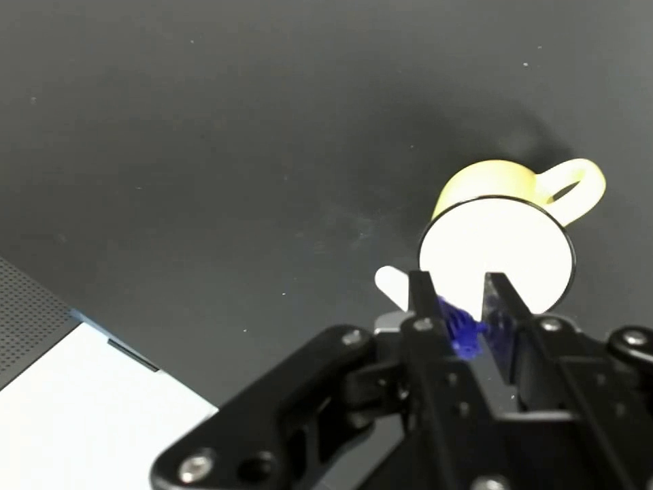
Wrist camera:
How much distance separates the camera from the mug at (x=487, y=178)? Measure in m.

0.324 metres

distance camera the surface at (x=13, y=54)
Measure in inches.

17.4 inches

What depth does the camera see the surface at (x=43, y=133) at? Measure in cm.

47.4 centimetres

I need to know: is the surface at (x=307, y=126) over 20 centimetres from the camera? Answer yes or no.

yes

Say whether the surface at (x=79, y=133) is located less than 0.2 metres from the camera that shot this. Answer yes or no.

no

